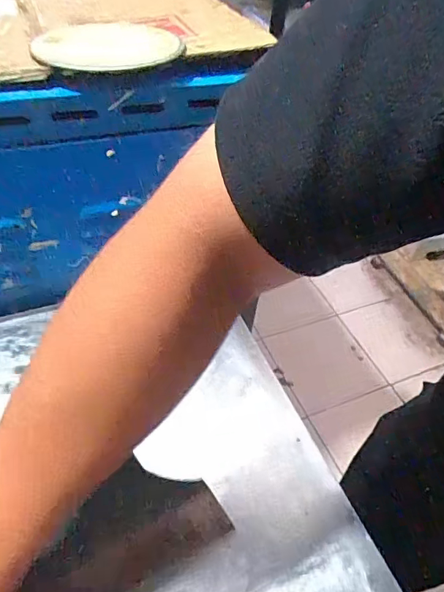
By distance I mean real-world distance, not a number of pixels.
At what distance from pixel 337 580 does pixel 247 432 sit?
13.5cm

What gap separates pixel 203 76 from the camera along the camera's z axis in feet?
1.402

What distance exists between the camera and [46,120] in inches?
15.50

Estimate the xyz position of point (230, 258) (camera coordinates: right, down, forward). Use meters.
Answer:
(0.003, -0.016, 0.191)

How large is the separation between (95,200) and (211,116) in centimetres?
14.3

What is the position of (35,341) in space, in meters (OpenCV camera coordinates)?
(-0.196, 0.048, 0.489)

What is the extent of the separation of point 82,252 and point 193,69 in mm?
221

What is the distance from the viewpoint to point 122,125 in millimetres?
424

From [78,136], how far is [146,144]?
2.56 inches

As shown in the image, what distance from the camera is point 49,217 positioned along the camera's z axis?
0.460 meters

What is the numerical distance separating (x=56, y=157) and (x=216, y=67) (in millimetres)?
171

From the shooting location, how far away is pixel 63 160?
42.5 cm

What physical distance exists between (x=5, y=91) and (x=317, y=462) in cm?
41.5

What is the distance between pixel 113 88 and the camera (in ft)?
1.297

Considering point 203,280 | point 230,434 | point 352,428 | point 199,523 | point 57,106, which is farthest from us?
point 352,428

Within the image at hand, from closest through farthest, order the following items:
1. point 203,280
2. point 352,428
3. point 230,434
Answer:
1. point 203,280
2. point 230,434
3. point 352,428

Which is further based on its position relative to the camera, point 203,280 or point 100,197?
point 100,197

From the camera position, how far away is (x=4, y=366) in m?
0.465

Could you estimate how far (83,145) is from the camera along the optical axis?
1.385 ft

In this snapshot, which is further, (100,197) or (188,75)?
(100,197)

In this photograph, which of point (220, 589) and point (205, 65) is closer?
point (220, 589)

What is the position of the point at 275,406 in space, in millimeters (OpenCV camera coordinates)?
(51, 106, 452)

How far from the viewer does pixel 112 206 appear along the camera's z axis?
18.84 inches
